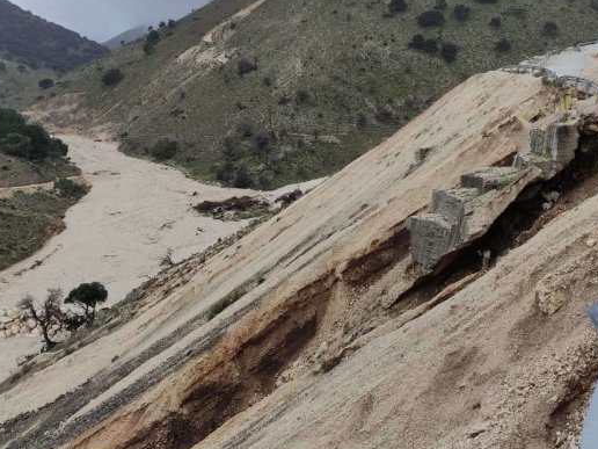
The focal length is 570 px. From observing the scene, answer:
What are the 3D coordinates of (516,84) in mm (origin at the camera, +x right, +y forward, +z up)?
(10420, 26213, 6719)

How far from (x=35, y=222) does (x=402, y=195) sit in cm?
4694

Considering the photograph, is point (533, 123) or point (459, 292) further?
point (533, 123)

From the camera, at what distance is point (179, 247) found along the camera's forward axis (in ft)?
175

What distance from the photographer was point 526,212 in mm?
14238

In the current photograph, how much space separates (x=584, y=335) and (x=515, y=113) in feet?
46.2

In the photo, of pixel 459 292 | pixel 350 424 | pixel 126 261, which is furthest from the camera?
pixel 126 261

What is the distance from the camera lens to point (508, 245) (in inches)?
539

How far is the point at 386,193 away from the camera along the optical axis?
21959 millimetres

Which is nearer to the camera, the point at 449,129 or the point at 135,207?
the point at 449,129

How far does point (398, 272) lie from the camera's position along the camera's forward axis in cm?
1566

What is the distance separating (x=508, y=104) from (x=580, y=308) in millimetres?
16403

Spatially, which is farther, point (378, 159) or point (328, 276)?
point (378, 159)

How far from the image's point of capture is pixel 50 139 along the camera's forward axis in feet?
269

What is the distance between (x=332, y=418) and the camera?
33.4ft

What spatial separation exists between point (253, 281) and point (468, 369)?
500 inches

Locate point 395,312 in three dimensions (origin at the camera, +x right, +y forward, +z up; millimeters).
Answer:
(2511, 14516, -2257)

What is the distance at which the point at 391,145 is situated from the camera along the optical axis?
33404 mm

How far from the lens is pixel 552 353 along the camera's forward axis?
319 inches

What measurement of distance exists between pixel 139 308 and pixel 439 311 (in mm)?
21188

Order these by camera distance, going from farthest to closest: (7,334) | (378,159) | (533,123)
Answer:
(7,334)
(378,159)
(533,123)

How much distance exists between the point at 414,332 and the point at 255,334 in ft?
19.7

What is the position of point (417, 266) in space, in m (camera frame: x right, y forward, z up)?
(3.16, 14.82, -1.10)
